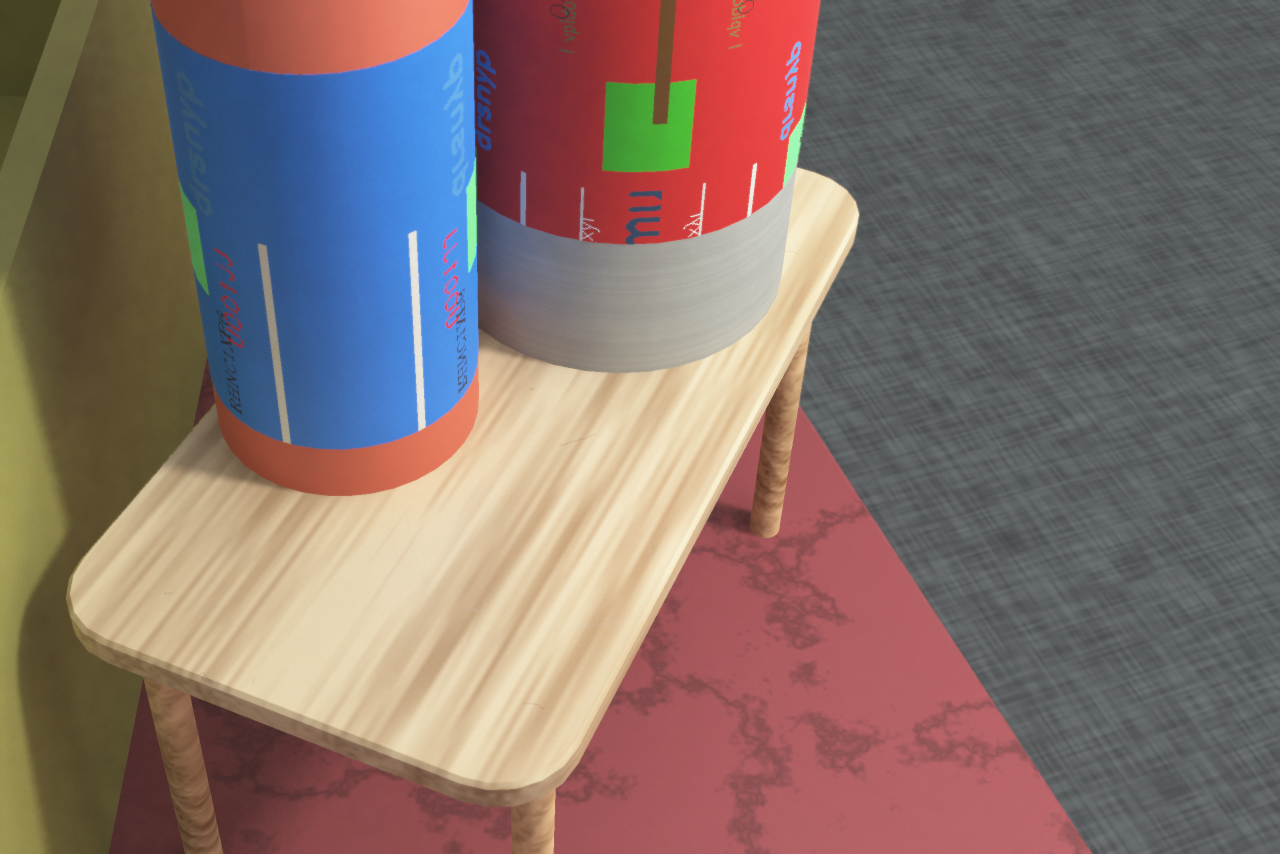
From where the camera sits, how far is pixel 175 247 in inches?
21.72

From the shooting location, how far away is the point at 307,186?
33.9cm

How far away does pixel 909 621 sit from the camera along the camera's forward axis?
541 millimetres

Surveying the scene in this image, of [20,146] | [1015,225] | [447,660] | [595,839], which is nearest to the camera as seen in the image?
[447,660]

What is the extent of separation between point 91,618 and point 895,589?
0.262m

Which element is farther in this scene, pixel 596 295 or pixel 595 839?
pixel 595 839

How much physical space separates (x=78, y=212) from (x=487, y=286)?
101mm

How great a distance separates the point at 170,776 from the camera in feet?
1.427

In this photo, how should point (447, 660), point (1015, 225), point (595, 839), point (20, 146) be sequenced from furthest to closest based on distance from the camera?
point (1015, 225) → point (595, 839) → point (20, 146) → point (447, 660)

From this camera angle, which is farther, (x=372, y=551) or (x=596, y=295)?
(x=596, y=295)

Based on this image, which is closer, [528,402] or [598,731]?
[528,402]

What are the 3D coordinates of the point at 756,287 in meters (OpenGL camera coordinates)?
(0.028, 0.034, -0.436)

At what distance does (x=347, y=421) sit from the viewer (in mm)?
384

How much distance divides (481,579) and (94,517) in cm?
12.4

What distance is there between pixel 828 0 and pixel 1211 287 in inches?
23.19

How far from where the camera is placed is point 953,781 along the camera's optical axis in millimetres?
501

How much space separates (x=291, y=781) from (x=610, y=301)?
0.171 metres

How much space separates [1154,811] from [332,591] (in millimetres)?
1041

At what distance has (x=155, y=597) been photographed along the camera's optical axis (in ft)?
1.237

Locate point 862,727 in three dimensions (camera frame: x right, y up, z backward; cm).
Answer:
(6.4, -8.6, -51.2)

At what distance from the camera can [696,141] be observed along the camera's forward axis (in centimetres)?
38.8

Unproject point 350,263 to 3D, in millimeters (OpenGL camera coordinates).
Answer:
(-57, 32, -354)

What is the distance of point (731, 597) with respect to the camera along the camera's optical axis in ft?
1.786
